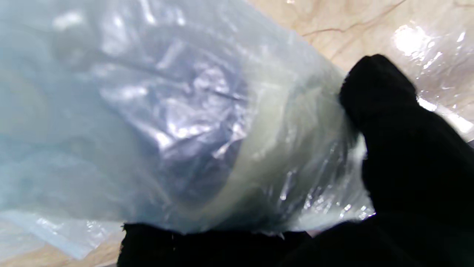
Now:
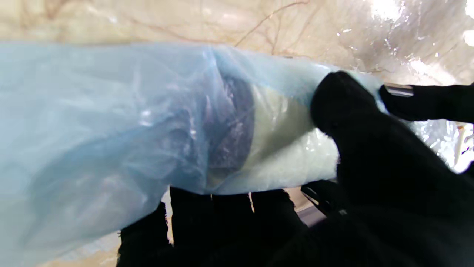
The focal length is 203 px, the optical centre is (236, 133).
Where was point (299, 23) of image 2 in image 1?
[330, 50]
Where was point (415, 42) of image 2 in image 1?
[438, 91]
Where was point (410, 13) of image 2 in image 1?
[442, 62]
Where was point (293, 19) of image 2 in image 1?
[325, 45]
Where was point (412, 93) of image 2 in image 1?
moved
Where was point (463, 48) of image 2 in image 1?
out of view
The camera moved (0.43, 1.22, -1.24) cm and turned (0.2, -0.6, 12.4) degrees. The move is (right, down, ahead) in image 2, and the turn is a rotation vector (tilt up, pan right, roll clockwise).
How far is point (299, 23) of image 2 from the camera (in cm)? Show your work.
Same point in image 1: (330, 50)
Lens distortion: small
Without the rotation = (330, 50) rotated by (-0.2, 0.6, -12.4) degrees = (312, 32)
Disparity in x = 312 − 299 = 13 px
Pixels from centre = 312 − 236 = 76 px
Depth = (focal length × move right − pixels from centre × move ahead) ÷ disparity = (203 × 0.43 − 76 × (-1.24)) ÷ 13 = (87.29 − (-94.24)) ÷ 13 = 181.53 ÷ 13 = 14.0 cm
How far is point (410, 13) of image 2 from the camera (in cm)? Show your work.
Same point in image 1: (442, 62)
Lens distortion: small
Without the rotation = (442, 62) rotated by (-0.2, 0.6, -12.4) degrees = (426, 19)
Disparity in x = 426 − 410 = 16 px
Pixels from centre = 426 − 236 = 190 px
Depth = (focal length × move right − pixels from centre × move ahead) ÷ disparity = (203 × 0.43 − 190 × (-1.24)) ÷ 16 = (87.29 − (-235.6)) ÷ 16 = 322.89 ÷ 16 = 20.2 cm
